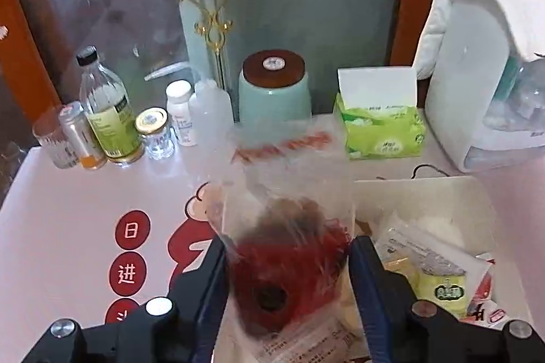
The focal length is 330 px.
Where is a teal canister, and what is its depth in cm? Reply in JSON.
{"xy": [272, 83], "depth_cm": 43.1}
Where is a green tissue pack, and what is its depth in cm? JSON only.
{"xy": [383, 124], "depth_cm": 47.1}
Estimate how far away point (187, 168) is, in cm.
50.1
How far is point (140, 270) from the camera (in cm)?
38.4
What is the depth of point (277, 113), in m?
0.452
